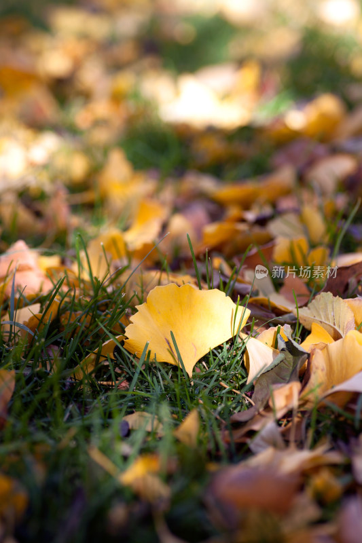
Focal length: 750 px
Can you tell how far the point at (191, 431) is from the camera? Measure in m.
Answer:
0.355 m
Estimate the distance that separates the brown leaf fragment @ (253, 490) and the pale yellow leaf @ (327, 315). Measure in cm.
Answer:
13.1 cm
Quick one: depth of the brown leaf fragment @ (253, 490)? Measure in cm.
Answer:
31.4 cm
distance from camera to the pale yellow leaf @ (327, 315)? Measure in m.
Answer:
0.414 m
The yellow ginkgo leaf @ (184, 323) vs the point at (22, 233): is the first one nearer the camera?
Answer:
Yep
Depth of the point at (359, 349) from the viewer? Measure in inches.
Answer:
14.7 in
